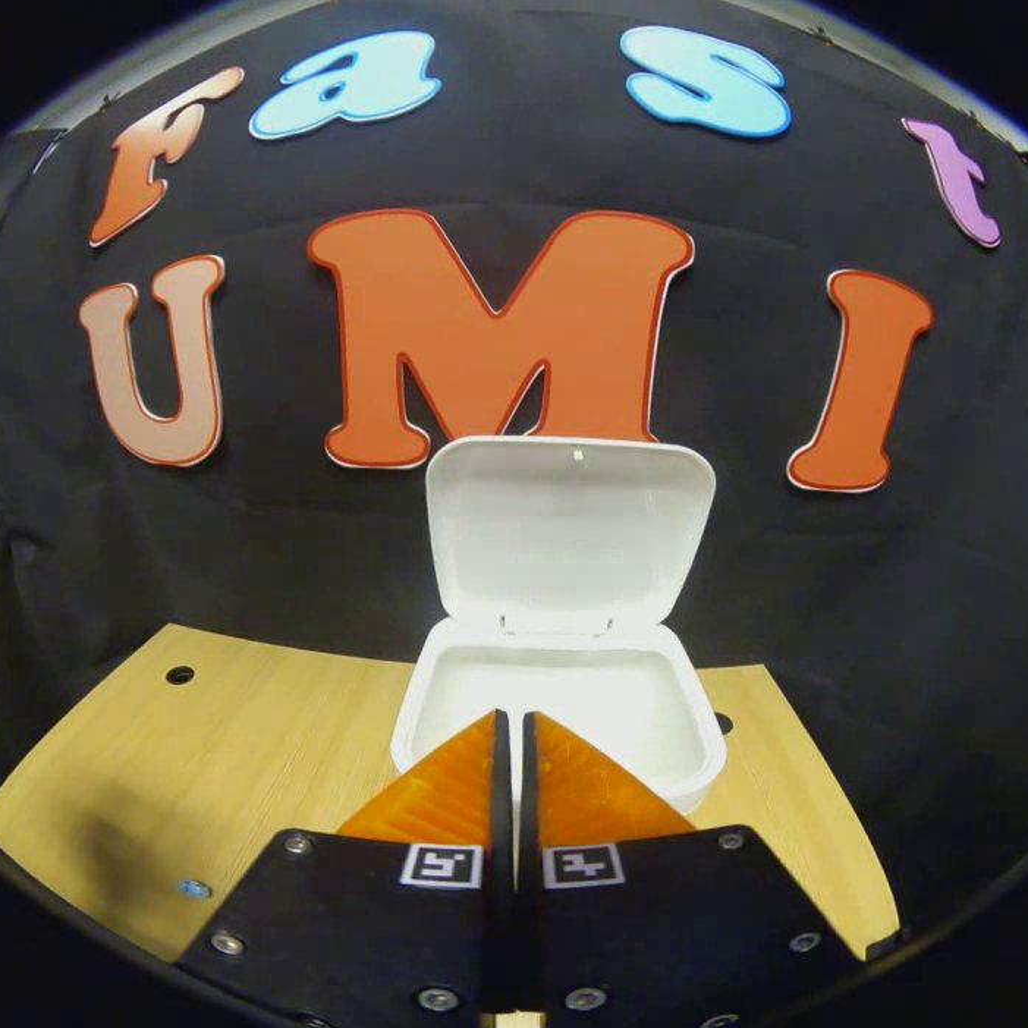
width of the lid? No need to be exact. 0.20 metres
From the camera, how far is the lid? No need to be exact. 0.33 metres
